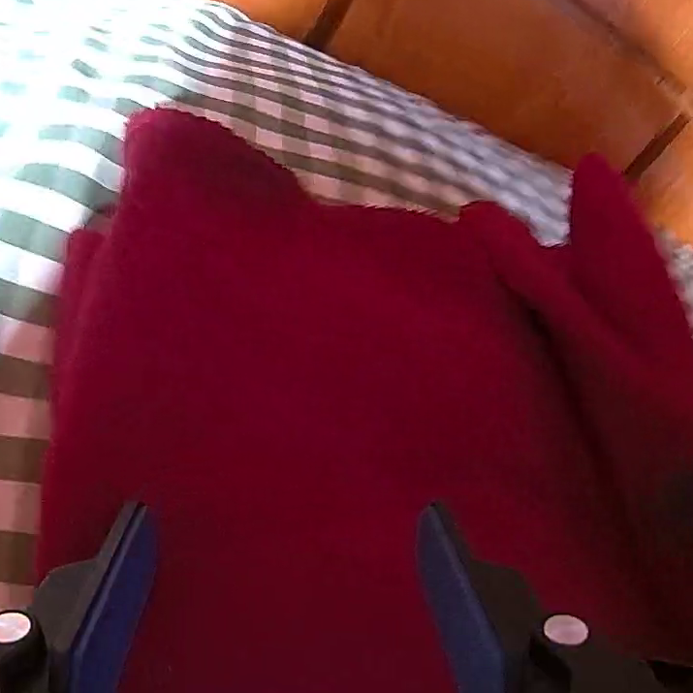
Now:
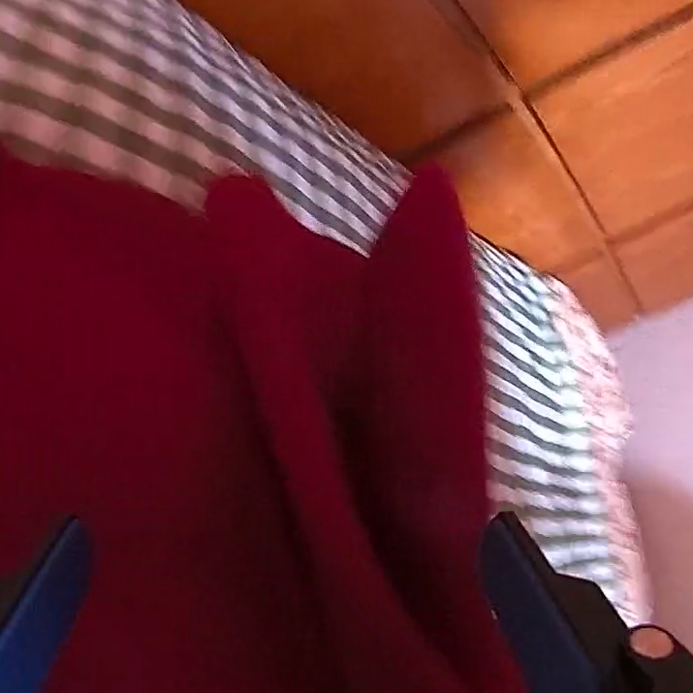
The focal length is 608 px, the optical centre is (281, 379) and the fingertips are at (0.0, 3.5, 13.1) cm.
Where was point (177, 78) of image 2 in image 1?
[414, 139]
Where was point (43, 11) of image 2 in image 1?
[286, 95]
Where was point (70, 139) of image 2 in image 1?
[346, 190]
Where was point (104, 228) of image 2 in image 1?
[403, 249]
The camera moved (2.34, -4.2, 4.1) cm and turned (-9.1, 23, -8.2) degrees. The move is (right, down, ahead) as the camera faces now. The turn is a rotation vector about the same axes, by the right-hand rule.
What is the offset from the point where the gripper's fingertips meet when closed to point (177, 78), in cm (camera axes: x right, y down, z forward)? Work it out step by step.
Same point in image 1: (414, 139)
Lens distortion: too large to triangulate
Estimated depth: about 29.6 cm
Right of the camera: about -5.6 cm
Down from the camera: about -16.3 cm
From the fingertips = (right, down, depth) - fingertips = (-5.6, -16.3, 29.6) - (0.0, 3.5, 13.1) = (-5.6, -19.8, 16.5) cm
If I closed now, would that point be between the fingertips? no
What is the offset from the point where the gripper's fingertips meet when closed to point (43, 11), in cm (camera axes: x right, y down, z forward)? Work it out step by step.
Same point in image 1: (286, 95)
Lens distortion: too large to triangulate
Estimated depth: about 23.3 cm
Right of the camera: about -11.3 cm
Down from the camera: about -17.5 cm
From the fingertips = (right, down, depth) - fingertips = (-11.3, -17.5, 23.3) - (0.0, 3.5, 13.1) = (-11.3, -21.0, 10.2) cm
If I closed now, would that point be between the fingertips? no
